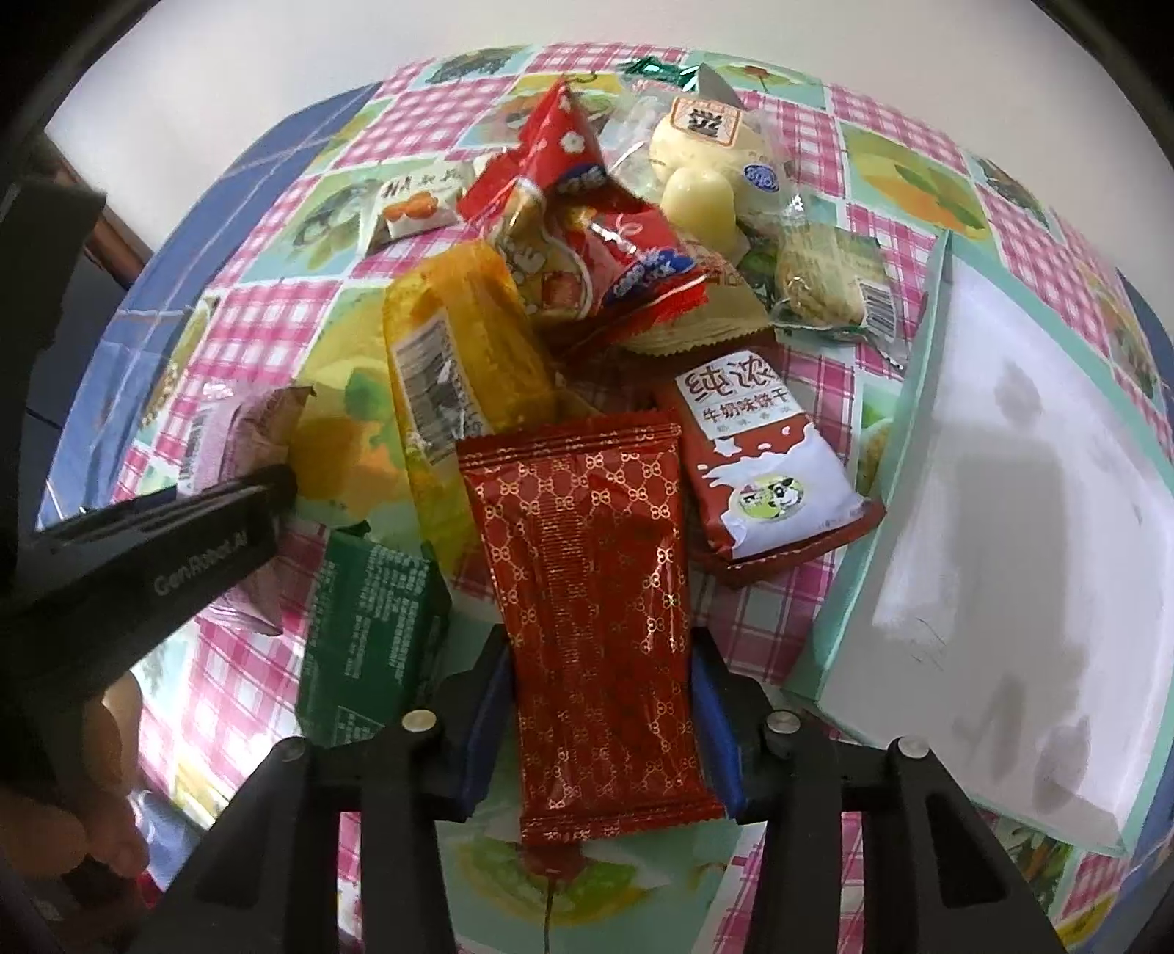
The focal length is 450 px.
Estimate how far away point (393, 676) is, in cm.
11.3
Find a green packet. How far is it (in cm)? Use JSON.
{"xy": [367, 624], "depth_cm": 11.7}
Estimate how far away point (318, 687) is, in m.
0.113
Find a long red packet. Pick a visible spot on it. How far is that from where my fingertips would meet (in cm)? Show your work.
Where the fingertips would meet: pixel (598, 641), depth ≈ 12.9 cm
Long red packet: pixel (594, 609), depth ≈ 11.0 cm
Ahead = object depth − fingertip depth = 11.0 − 12.9 = -1.9 cm
Right of the fingertips ≈ -0.1 cm
Down from the fingertips ≈ -1.4 cm
Total distance = √(ahead² + right² + down²) = √((-1.9)² + (-0.1)² + (-1.4)²) = 2.4 cm
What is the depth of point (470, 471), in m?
0.113
